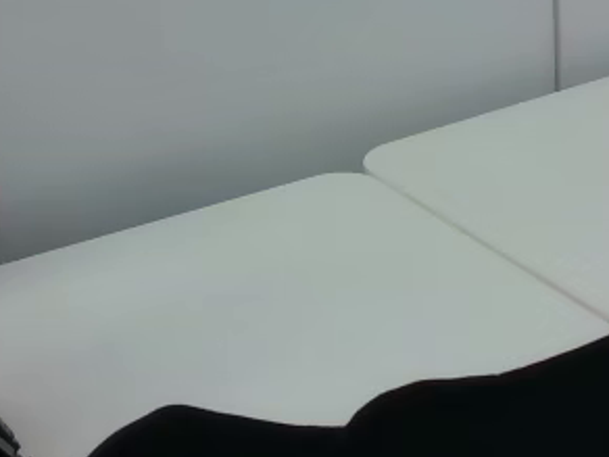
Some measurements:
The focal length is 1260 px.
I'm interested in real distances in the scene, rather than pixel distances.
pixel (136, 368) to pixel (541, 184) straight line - 0.267 m.
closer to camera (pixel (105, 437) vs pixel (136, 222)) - Pixel (105, 437).
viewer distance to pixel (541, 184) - 0.725 m.
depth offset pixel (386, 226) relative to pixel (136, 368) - 0.108 m.
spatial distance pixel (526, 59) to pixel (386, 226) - 0.232 m.
